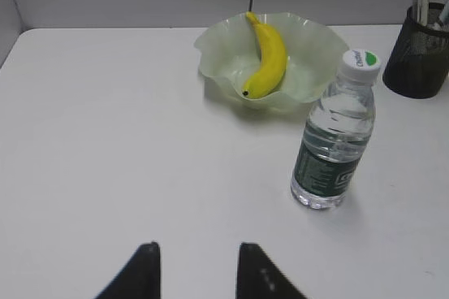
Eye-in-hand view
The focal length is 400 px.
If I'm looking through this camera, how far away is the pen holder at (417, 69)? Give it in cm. 53.8 cm
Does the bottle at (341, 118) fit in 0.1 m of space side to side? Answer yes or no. yes
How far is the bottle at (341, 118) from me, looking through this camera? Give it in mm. 349 mm
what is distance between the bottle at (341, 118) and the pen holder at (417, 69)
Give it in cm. 27.0 cm
